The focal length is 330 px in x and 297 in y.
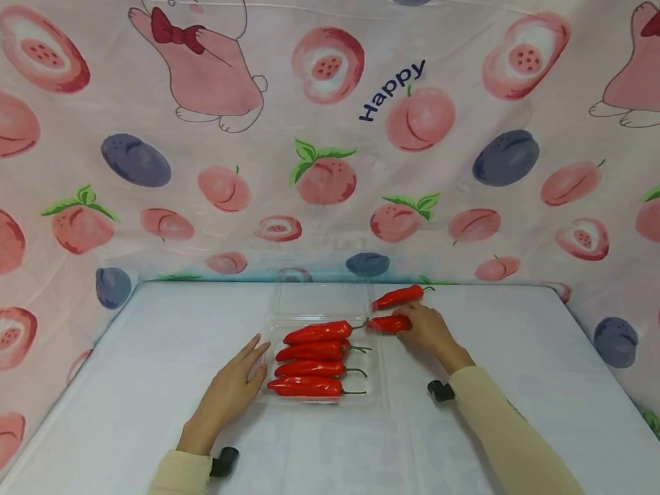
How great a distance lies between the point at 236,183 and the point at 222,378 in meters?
0.351

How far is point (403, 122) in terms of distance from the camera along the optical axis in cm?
49.3

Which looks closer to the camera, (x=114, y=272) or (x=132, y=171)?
(x=132, y=171)

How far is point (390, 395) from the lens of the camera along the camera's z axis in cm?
57.7

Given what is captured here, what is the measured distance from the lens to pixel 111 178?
572 millimetres

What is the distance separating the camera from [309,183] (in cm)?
57.1

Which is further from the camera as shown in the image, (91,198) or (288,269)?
(288,269)

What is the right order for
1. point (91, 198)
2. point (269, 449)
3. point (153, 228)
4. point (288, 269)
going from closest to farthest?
1. point (269, 449)
2. point (91, 198)
3. point (153, 228)
4. point (288, 269)

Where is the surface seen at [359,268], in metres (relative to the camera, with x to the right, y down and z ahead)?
(0.071, 0.055, 0.782)

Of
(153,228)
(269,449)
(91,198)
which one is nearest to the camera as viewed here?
(269,449)

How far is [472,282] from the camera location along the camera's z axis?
791 mm

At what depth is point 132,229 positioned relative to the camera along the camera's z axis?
2.180 feet

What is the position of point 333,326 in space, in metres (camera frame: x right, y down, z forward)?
(0.006, 0.162, 0.610)

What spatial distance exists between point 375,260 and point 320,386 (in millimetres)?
324

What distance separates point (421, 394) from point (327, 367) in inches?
6.71

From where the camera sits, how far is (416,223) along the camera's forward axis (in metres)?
0.637

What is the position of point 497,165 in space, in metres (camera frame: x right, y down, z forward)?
(0.277, -0.150, 0.546)

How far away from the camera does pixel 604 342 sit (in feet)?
2.062

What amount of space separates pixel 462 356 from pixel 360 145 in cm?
41.3

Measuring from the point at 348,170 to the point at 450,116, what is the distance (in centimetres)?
17.8

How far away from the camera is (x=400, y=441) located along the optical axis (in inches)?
20.53

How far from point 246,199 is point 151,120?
0.190 metres

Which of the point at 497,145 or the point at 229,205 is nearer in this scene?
the point at 497,145
